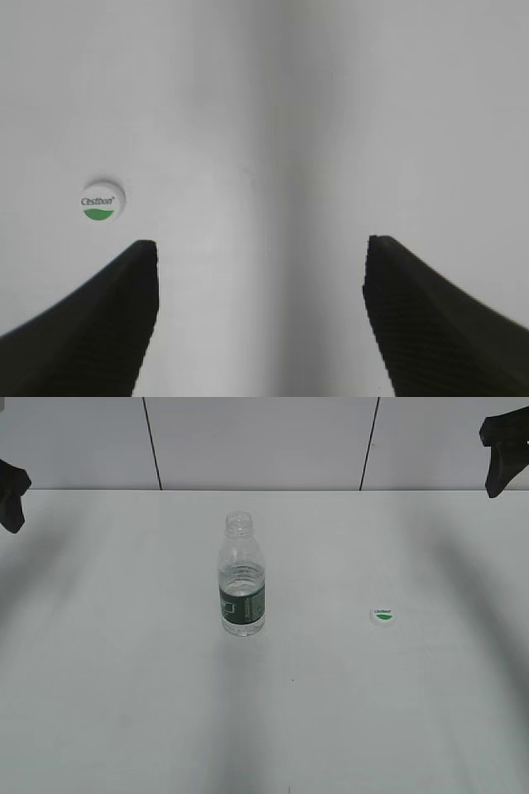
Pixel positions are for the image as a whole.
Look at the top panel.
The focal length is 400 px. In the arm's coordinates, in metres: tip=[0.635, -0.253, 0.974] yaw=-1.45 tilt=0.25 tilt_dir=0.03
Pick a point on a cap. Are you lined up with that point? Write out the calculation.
Cap: at (103, 201)
Spot straight below the gripper: (251, 173)
Error right in the picture ≈ -0.109 m
Error up in the picture ≈ -0.020 m
Picture right, in the arm's axes = (cos(yaw), sin(yaw)) = (cos(-1.45), sin(-1.45)) = (0.121, -0.993)
Picture up, in the arm's axes = (-sin(yaw), cos(yaw)) = (0.993, 0.121)
Move = error right · picture right + error up · picture up = -0.109 · (0.121, -0.993) + (-0.020) · (0.993, 0.121) = (-0.033, 0.106) m
New position = tip + move = (0.635, -0.253) + (-0.033, 0.106) = (0.602, -0.147) m
Distance to move = √((-0.033)² + 0.106²) = 0.111 m
Lined up (within 0.02 m)? 0.111 ≥ 0.02, so no
